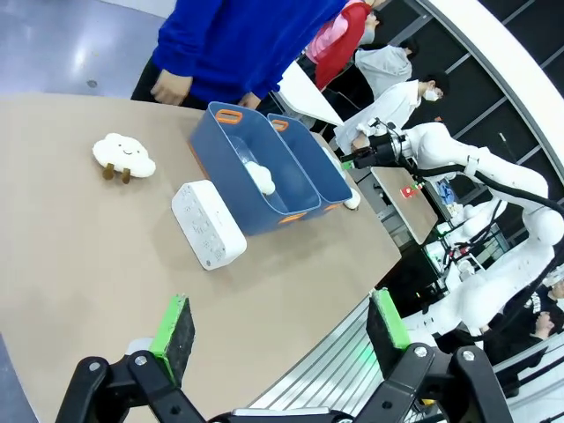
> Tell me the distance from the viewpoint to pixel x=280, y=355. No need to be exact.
I'd estimate 50 cm.
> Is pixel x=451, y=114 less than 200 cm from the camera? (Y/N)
N
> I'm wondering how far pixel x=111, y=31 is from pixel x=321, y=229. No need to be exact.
~249 cm
